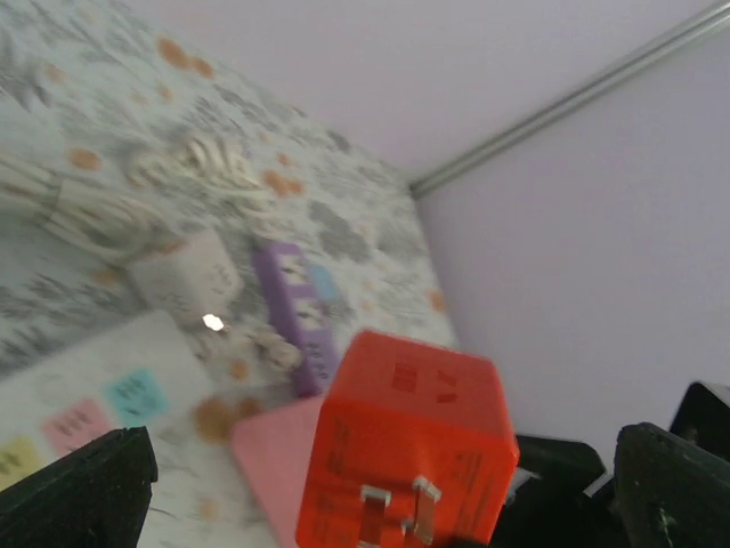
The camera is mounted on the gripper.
Q: To separate the strip seen at (45, 410) from the gripper, is it good advice to move the strip seen at (45, 410) toward the camera image's right?
A: no
Q: In a depth map coloured red for near and blue for far, would the strip seen at (45, 410) be redder than the plug seen at (410, 440)?
A: no
Q: Suppose the image is cut down the middle and the two halves trade places. Would the strip seen at (45, 410) then sit in the right-hand half?
A: yes
